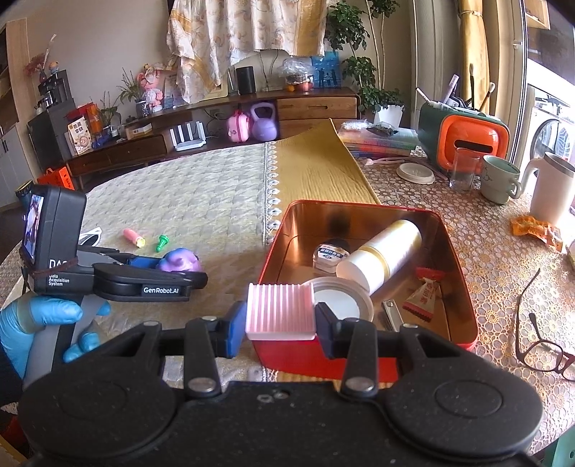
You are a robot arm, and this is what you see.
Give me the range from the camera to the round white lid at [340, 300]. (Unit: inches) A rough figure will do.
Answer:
9 inches
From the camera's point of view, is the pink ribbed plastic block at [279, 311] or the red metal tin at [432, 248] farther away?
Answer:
the red metal tin
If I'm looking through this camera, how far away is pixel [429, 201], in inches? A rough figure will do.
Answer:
16 inches
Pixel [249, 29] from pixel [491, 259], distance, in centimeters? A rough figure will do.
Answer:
186 centimeters
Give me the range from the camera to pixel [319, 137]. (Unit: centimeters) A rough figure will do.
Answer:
60 centimeters
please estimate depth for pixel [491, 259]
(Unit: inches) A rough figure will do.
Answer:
11 inches
